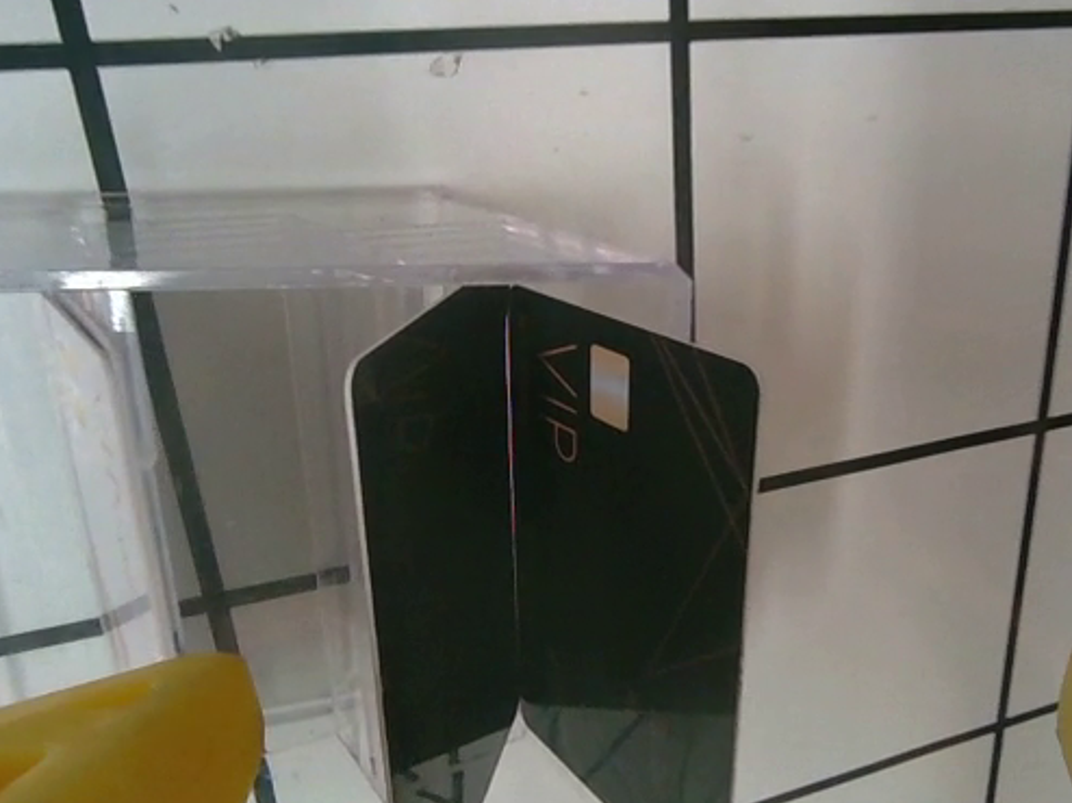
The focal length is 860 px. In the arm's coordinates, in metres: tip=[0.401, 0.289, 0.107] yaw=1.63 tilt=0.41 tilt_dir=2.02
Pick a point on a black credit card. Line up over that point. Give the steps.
Black credit card: pixel (634, 584)
Where the gripper would land: (547, 520)
Offset right in the image ≈ 0.009 m
Offset up in the image ≈ -0.006 m
Image right, in the arm's axes = (cos(yaw), sin(yaw)) = (cos(1.63), sin(1.63)) = (-0.059, 0.998)
Image up, in the arm's axes = (-sin(yaw), cos(yaw)) = (-0.998, -0.059)
Move = offset right · image right + offset up · image up = 0.009 · (-0.059, 0.998) + (-0.006) · (-0.998, -0.059) = (0.005, 0.009) m
Goal = tip + move = (0.401, 0.289) + (0.005, 0.009) = (0.406, 0.298) m
Length of the move = √(0.005² + 0.009²) = 0.010 m
Lined up before moving (within 0.02 m)? 0.010 < 0.02, so yes
